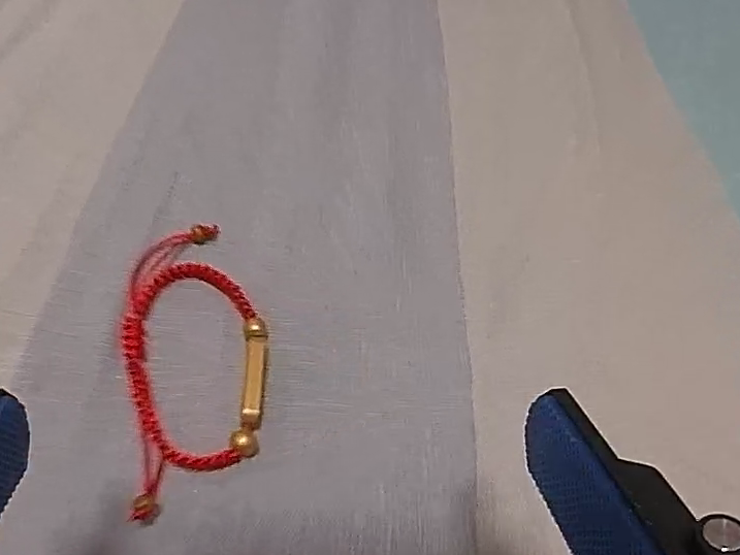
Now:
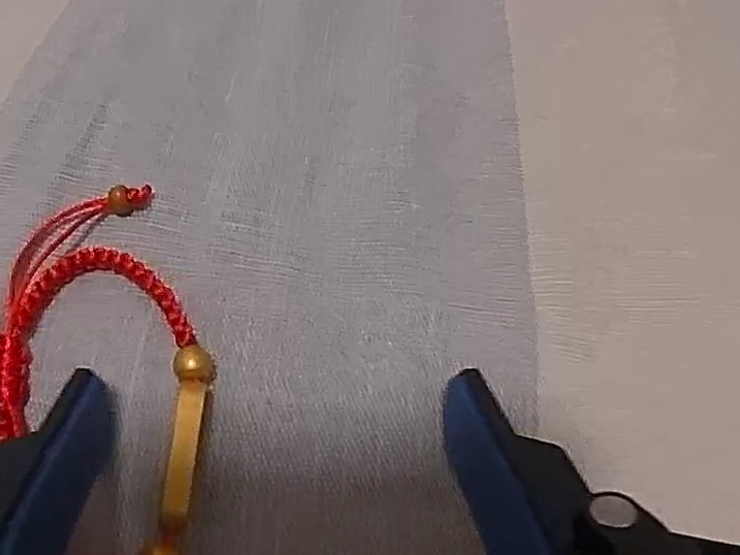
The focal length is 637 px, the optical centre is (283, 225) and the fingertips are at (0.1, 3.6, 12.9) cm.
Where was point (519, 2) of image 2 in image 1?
[462, 92]
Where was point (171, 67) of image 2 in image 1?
[221, 145]
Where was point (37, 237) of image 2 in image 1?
[144, 258]
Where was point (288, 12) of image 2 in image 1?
[300, 105]
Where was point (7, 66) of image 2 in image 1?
[99, 142]
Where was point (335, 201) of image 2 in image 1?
[342, 236]
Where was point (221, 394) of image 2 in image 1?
[273, 348]
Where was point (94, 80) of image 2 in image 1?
[167, 154]
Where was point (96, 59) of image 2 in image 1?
[166, 139]
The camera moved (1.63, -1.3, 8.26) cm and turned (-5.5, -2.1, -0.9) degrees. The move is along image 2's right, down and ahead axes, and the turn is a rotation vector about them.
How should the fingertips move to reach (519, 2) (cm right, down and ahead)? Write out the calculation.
Same point in image 1: (462, 92)
Lens distortion: too large to triangulate
Depth by eye ≈ 19.8 cm
Right of the camera ≈ 8.1 cm
Down from the camera ≈ -7.6 cm
Offset = (right, down, depth) - fingertips = (8.1, -7.6, 19.8) - (0.1, 3.6, 12.9) = (8.0, -11.2, 6.9) cm
Between the fingers? no
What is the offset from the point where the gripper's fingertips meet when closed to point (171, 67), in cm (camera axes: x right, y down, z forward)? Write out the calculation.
Same point in image 1: (221, 145)
Lens distortion: small
Corrected for the turn = (221, 145) rotated by (5.5, 2.1, 0.9) degrees = (245, 81)
Parallax in x = 245 - 171 = 74 px
Pixels from centre = 245 - 283 = -38 px
Depth = (focal length × move right - pixels from centre × move ahead) / parallax = (637 × 1.63 - (-38) × 8.26) / 74 = (1038.31 - (-313.88)) / 74 = 1352.19 / 74 = 18.3 cm
Right of the camera ≈ -3.3 cm
Down from the camera ≈ -4.7 cm
Offset = (right, down, depth) - fingertips = (-3.3, -4.7, 18.3) - (0.1, 3.6, 12.9) = (-3.4, -8.3, 5.4) cm
Between the fingers? no
